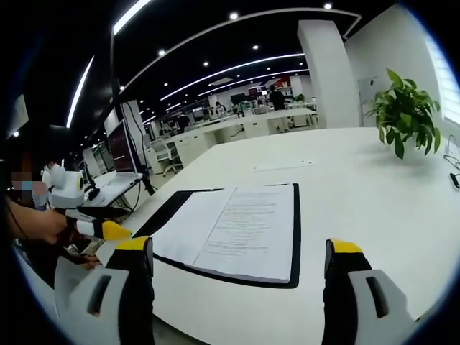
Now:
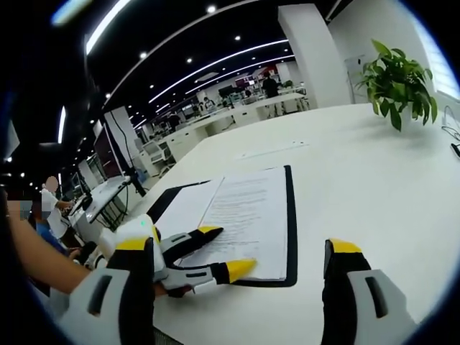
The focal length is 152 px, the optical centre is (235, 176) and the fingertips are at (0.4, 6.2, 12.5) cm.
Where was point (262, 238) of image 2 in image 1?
[270, 246]
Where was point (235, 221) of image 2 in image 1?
[246, 228]
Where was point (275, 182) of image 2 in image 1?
[284, 198]
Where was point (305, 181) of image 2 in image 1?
[312, 199]
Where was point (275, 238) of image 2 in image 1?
[282, 246]
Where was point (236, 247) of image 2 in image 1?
[247, 251]
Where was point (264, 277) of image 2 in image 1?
[271, 278]
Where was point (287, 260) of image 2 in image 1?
[291, 265]
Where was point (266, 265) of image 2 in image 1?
[272, 268]
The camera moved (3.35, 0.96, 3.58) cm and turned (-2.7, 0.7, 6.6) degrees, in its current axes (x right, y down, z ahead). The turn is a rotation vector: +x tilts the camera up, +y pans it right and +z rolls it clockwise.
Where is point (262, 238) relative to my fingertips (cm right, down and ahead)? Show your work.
Match in image 1: (270, 246)
Lens distortion: too large to triangulate
Depth by eye: about 22.9 cm
Right of the camera: about 4.3 cm
Down from the camera: about 10.2 cm
Offset = (right, down, depth) - fingertips = (4.3, 10.2, 22.9) - (0.4, 6.2, 12.5) = (3.9, 4.0, 10.4) cm
Would the fingertips close on that exact spot? no
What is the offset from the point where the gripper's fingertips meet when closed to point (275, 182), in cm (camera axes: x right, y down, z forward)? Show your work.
Match in image 1: (284, 198)
Lens distortion: small
With the camera's turn undone = (284, 198) rotated by (2.7, -0.7, -6.6) degrees = (284, 185)
Parallax in x = 284 - 275 = 9 px, too small to triangulate
Depth by eye: about 35.0 cm
Right of the camera: about 9.4 cm
Down from the camera: about 1.6 cm
Offset = (right, down, depth) - fingertips = (9.4, 1.6, 35.0) - (0.4, 6.2, 12.5) = (9.0, -4.6, 22.5) cm
Would the fingertips close on that exact spot? no
